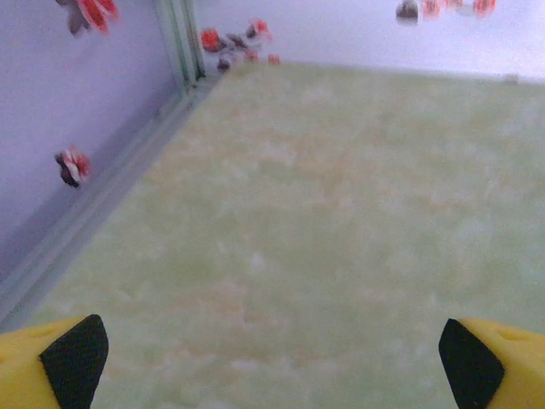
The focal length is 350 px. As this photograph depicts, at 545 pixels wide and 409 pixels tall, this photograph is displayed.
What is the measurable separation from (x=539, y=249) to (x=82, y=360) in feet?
0.91

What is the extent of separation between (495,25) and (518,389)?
42.7cm

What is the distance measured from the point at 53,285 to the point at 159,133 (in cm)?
20.2

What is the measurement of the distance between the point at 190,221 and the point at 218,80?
0.25 metres

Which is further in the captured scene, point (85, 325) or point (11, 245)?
point (11, 245)

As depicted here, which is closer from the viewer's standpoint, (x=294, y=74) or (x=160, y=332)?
(x=160, y=332)

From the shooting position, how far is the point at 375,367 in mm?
192

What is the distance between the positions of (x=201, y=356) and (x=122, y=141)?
0.966ft

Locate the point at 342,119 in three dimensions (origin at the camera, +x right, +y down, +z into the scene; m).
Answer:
(0.073, -0.088, 0.363)

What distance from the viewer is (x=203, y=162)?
0.33 metres

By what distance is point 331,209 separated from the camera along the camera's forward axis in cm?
27.6

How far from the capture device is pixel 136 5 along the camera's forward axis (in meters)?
0.39

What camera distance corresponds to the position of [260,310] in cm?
22.0

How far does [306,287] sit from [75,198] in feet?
0.85

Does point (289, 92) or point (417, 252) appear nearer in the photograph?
point (417, 252)

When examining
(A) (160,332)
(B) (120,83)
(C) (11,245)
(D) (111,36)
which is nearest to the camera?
(A) (160,332)

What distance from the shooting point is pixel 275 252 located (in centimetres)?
25.1

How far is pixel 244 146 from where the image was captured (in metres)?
0.34

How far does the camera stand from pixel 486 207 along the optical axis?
0.27m

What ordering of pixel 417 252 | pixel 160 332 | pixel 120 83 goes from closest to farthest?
pixel 160 332
pixel 417 252
pixel 120 83

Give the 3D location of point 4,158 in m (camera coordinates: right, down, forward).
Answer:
(-0.221, -0.038, 0.283)

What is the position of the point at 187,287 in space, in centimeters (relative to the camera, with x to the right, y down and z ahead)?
(-5.7, 5.6, 23.4)

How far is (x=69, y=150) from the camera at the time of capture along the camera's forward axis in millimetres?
343
